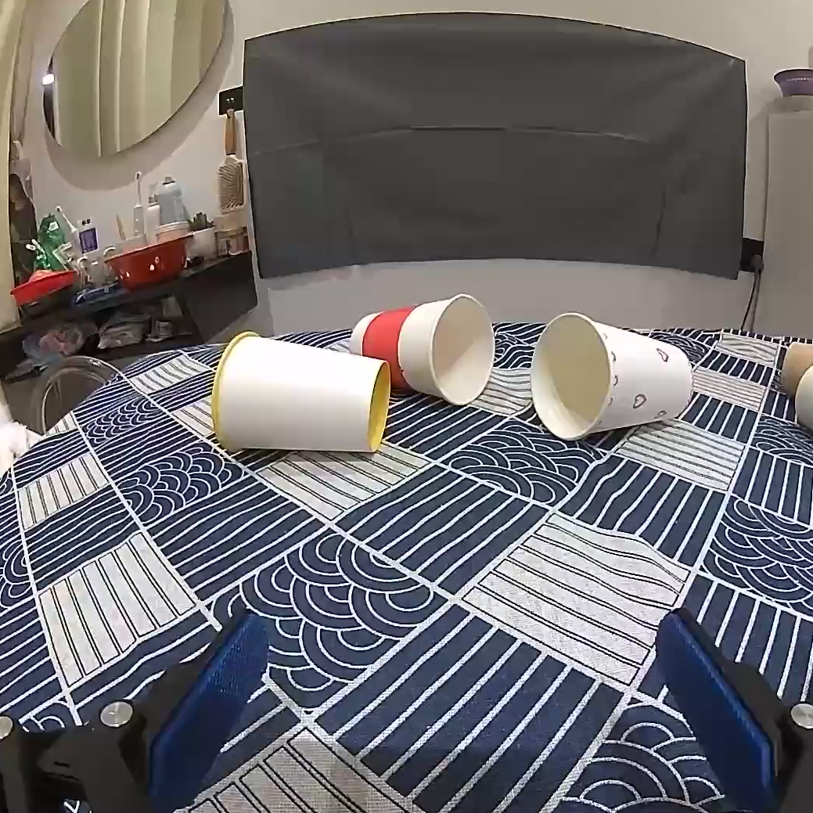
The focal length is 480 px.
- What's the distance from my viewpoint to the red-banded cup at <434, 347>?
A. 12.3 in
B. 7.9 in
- A
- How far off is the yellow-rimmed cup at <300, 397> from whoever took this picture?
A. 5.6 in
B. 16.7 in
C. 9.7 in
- C
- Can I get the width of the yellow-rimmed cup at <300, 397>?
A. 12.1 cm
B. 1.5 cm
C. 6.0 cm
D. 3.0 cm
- C
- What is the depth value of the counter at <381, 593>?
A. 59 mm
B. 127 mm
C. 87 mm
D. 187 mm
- D
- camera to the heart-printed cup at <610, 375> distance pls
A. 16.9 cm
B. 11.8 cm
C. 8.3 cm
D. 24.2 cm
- D
